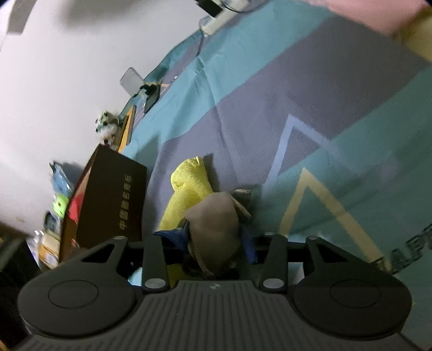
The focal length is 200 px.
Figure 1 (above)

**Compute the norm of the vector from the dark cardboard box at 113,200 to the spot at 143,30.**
approximately 52.4 centimeters

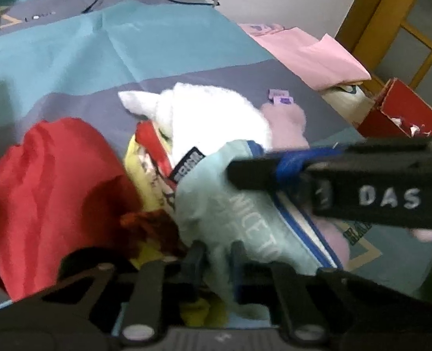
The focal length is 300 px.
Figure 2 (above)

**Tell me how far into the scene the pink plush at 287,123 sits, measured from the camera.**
approximately 20.2 centimeters

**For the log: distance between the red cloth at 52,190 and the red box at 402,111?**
approximately 71.6 centimeters

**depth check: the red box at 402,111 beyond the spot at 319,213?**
yes

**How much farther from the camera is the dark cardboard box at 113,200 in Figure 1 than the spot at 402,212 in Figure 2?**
20.9 centimeters

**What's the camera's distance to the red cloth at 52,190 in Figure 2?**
approximately 14.4 centimeters

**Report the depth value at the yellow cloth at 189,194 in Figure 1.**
approximately 20.6 centimeters

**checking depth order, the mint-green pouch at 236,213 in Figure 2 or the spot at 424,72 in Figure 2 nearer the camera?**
the mint-green pouch at 236,213 in Figure 2

